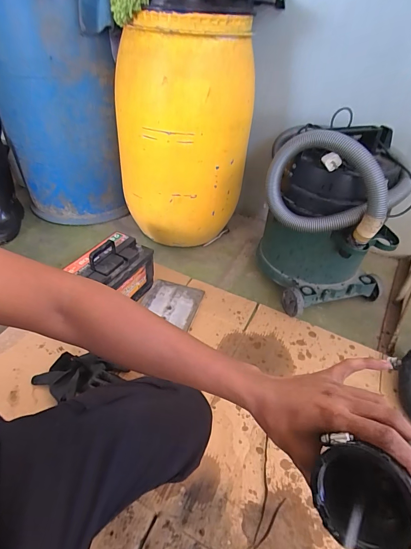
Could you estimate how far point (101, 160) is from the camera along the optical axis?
3.943 ft

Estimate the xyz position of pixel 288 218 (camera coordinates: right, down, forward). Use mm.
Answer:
(240, -164, 922)

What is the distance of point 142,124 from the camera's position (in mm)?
938

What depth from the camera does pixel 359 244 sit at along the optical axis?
86.8 centimetres

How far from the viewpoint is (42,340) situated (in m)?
0.909

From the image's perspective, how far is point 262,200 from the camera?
147.4 centimetres

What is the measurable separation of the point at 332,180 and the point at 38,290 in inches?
31.69

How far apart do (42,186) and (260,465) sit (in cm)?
125.0

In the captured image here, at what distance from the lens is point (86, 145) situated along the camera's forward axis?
1.164 metres

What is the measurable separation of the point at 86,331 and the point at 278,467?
601mm

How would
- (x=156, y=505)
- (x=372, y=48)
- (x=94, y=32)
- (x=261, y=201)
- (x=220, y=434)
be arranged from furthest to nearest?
(x=261, y=201)
(x=372, y=48)
(x=94, y=32)
(x=220, y=434)
(x=156, y=505)

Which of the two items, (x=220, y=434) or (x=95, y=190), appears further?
(x=95, y=190)

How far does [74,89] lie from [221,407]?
1.112 meters

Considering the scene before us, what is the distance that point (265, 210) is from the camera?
1487 millimetres

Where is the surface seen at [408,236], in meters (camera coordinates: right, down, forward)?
(0.833, -0.159, 1.321)

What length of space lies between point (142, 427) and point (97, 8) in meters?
1.126

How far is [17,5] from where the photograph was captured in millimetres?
876

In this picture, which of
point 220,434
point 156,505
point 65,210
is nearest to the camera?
point 156,505

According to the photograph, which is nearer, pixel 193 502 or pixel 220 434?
pixel 193 502

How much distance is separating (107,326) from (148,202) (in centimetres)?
84.1

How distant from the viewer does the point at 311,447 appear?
329mm

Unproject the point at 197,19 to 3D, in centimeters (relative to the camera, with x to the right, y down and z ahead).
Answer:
(-2.0, -65.2, 78.0)

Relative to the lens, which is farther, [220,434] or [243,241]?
[243,241]
